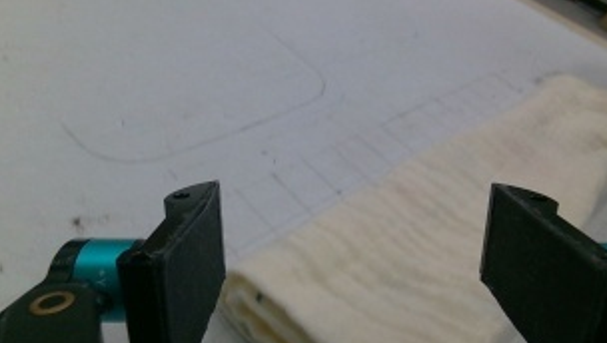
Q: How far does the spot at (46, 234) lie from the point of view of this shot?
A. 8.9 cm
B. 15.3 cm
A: B. 15.3 cm
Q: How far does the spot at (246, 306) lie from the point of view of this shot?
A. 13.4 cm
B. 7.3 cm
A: A. 13.4 cm
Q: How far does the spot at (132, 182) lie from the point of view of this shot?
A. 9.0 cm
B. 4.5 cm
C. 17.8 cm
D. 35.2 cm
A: C. 17.8 cm
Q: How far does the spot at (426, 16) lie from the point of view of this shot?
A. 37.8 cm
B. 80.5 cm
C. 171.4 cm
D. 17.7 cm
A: A. 37.8 cm
